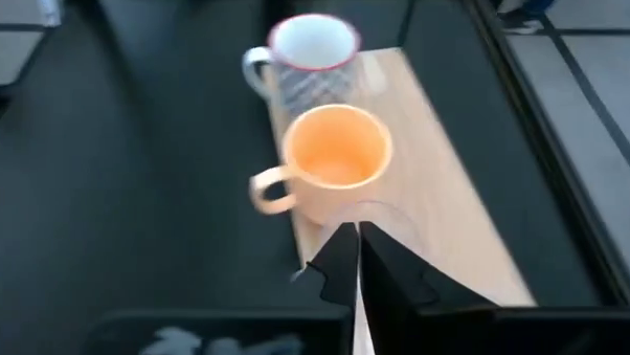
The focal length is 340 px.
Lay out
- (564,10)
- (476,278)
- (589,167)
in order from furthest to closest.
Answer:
(564,10)
(589,167)
(476,278)

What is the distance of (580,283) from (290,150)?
34.1cm

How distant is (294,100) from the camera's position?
329mm

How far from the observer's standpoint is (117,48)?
528 mm

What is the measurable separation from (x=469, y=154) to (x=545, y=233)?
5.00 inches

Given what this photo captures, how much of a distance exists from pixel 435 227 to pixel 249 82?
328mm

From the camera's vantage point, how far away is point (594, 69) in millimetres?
1705

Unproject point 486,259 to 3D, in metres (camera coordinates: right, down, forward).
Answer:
(0.167, 0.080, 0.325)

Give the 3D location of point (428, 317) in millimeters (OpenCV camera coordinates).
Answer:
(18, 22, 52)

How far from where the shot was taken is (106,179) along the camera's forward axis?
0.408m

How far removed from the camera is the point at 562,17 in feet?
6.375

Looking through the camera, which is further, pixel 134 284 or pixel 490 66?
pixel 490 66

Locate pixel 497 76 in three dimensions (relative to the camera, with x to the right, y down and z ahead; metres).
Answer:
(0.283, -0.156, 0.515)

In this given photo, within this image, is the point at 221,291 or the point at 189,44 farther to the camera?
the point at 189,44

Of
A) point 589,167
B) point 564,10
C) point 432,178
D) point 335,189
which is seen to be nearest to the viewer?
point 335,189

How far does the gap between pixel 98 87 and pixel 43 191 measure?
0.167 m

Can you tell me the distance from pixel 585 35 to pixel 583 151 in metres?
0.893

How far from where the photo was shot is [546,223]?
1.278ft

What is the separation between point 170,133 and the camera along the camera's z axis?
446mm

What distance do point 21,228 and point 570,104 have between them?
2.000m

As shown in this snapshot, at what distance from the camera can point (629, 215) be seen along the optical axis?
4.154 ft

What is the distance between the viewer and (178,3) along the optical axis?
58.9 centimetres
